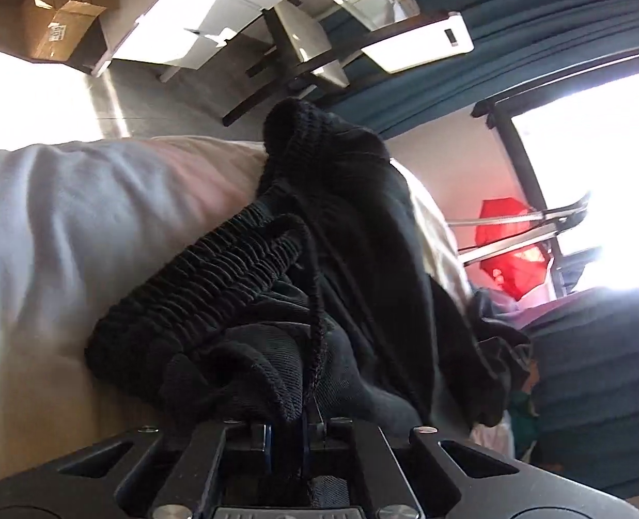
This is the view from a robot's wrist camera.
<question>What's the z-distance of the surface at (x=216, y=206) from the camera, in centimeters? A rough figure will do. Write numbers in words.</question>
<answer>thirty-one centimetres</answer>
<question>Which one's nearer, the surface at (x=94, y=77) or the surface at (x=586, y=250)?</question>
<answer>the surface at (x=94, y=77)</answer>
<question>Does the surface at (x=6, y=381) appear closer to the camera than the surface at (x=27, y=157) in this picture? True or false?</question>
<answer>true</answer>
